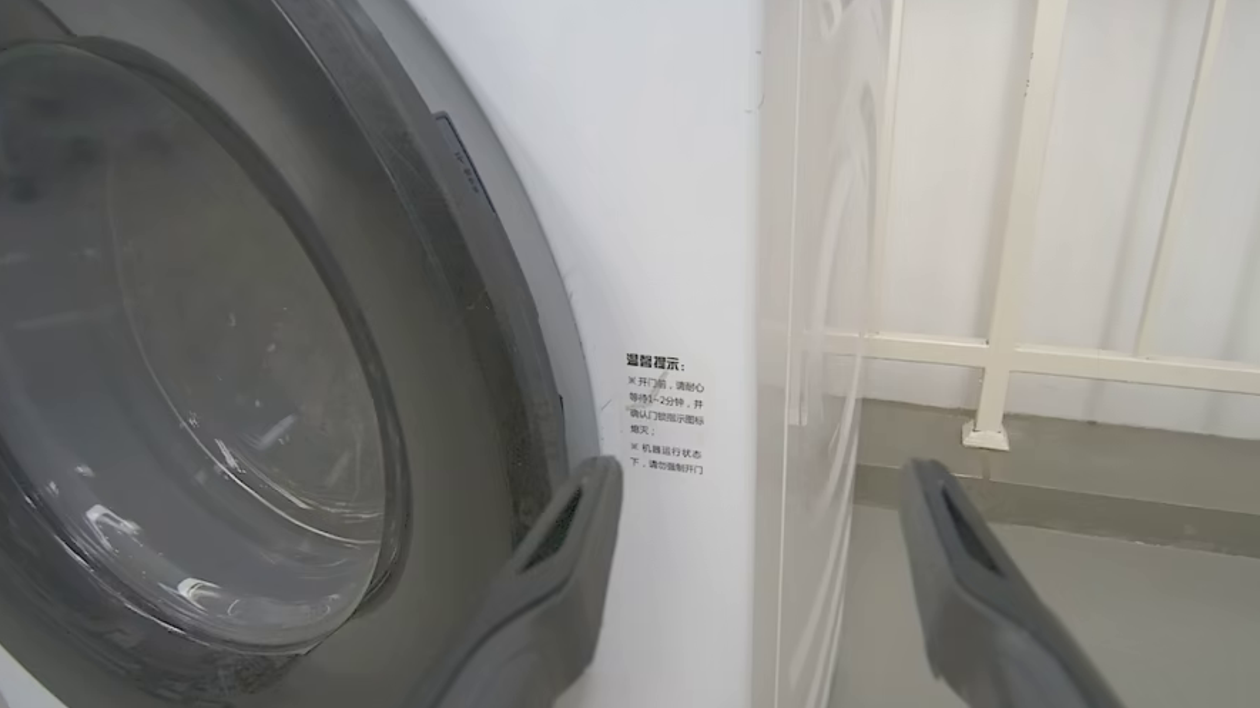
How wide does the printed label at (664, 409) measure?
=> 1.2 inches
The length of the printed label at (664, 409) is what?
=> 1.8 inches
The white railing at (1001, 355) or the printed label at (664, 409): which one is nearer the camera?
=> the printed label
